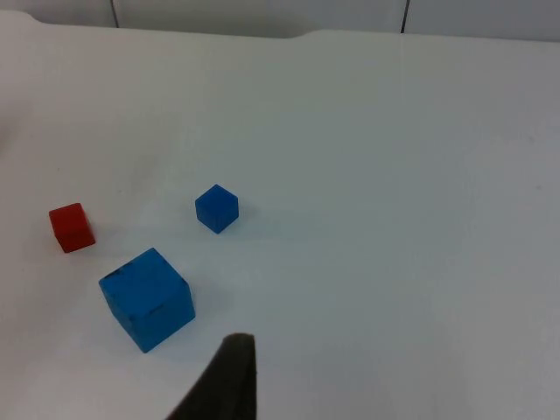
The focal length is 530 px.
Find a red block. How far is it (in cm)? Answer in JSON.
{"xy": [68, 220], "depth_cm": 46.9}
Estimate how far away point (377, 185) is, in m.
0.539
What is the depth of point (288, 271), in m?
0.470
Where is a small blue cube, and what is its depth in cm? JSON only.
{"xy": [216, 206], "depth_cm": 48.3}
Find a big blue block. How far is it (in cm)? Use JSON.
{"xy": [146, 293], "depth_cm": 39.7}
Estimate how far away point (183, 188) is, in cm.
53.5
